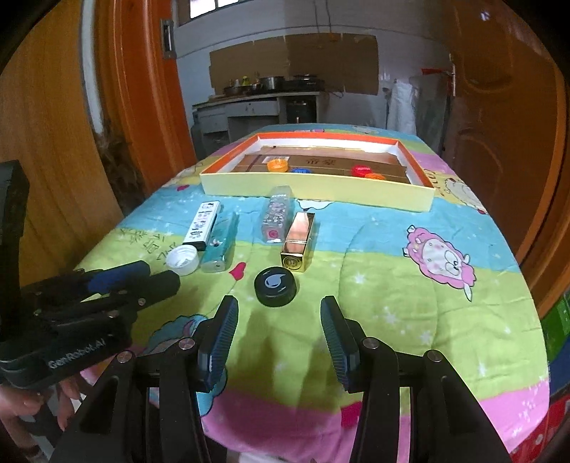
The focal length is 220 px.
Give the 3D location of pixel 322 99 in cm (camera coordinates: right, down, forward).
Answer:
(35.6, -123.3, 157.1)

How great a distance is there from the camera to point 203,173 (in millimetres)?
274

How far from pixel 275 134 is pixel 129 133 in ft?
0.969

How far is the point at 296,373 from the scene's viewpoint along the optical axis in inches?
4.40

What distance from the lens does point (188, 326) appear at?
14.2 cm

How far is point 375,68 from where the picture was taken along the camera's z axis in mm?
1459

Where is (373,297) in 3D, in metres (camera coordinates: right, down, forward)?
(0.067, 0.039, 0.146)

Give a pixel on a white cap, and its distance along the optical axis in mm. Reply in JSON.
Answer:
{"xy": [183, 260], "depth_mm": 181}

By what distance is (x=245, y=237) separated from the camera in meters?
0.216

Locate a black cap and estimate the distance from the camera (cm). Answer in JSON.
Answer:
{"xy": [276, 285], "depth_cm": 15.1}

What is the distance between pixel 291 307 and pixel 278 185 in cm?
15.7

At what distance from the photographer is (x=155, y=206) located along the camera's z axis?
0.288 meters

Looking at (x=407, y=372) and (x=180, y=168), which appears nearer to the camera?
(x=407, y=372)

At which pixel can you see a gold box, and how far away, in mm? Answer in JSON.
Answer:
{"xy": [298, 242], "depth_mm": 175}

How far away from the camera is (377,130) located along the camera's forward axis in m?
0.597

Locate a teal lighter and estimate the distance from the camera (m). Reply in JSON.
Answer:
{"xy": [221, 243], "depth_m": 0.195}

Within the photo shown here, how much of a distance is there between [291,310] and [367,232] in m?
0.110

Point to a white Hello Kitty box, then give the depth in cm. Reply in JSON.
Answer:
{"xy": [203, 229], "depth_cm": 21.5}

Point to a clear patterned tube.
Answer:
(277, 214)

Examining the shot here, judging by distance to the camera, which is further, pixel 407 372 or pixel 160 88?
pixel 160 88

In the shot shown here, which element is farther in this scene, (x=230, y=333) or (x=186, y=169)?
(x=186, y=169)

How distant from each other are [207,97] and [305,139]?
8.056 feet

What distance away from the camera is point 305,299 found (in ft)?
0.500
